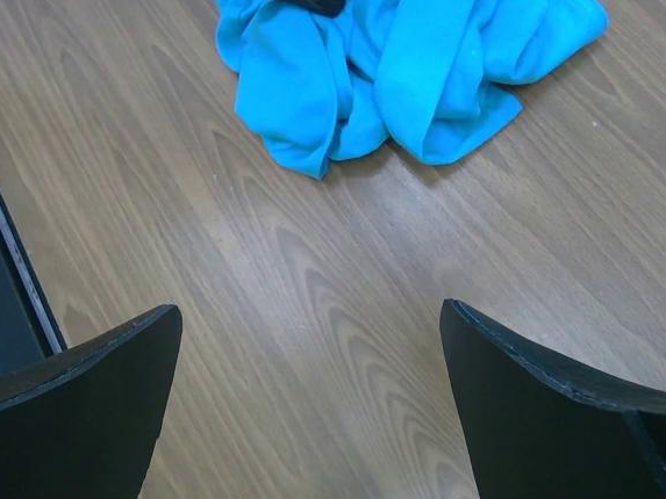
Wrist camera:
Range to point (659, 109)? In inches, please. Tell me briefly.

Relative to the camera, point (659, 109) sits at a depth of 10.1 in.

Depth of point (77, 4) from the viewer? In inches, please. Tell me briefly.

Point (77, 4) lies at roughly 15.3 in from the camera.

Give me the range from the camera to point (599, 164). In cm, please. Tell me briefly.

The distance from the camera to point (599, 164) is 26.1 cm.

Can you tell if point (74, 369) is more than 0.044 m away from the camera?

Yes

